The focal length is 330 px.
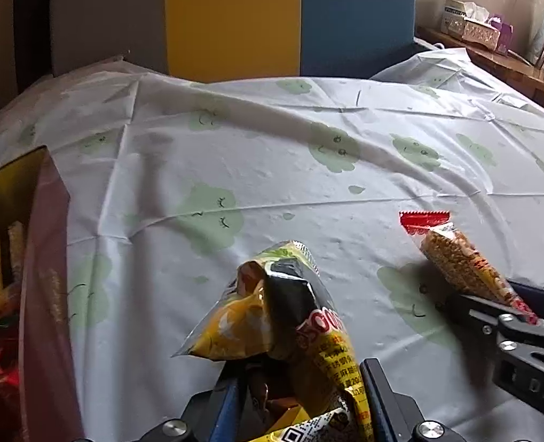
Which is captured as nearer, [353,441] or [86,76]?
[353,441]

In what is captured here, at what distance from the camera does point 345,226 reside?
21.4 cm

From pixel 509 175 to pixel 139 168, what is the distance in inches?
14.64

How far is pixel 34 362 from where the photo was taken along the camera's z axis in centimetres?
9.9

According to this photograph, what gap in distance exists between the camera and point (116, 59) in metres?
0.723

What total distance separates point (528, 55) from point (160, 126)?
1761 millimetres

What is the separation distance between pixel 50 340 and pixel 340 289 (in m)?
0.156

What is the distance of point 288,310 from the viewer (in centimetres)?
10.0

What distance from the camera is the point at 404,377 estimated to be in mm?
135

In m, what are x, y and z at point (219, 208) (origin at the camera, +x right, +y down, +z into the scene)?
(-0.036, -0.009, 0.224)

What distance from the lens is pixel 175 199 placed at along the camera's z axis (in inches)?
9.16

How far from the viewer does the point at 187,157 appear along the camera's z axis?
0.274 metres

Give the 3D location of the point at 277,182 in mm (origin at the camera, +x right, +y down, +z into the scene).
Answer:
(4, -29, 248)

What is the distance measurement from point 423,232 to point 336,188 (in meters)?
0.078

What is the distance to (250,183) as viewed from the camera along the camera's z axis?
0.246m

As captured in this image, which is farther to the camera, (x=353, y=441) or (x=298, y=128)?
(x=298, y=128)

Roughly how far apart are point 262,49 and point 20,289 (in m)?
0.887

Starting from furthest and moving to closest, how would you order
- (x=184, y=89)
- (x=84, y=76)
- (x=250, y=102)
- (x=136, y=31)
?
1. (x=136, y=31)
2. (x=84, y=76)
3. (x=184, y=89)
4. (x=250, y=102)

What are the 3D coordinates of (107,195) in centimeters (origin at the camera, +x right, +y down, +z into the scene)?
(-13.2, -2.5, 24.2)

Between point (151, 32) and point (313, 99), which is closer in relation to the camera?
point (313, 99)

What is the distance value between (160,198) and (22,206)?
141 mm

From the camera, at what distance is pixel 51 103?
40.7 centimetres

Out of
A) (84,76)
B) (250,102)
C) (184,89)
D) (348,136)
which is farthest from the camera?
(84,76)
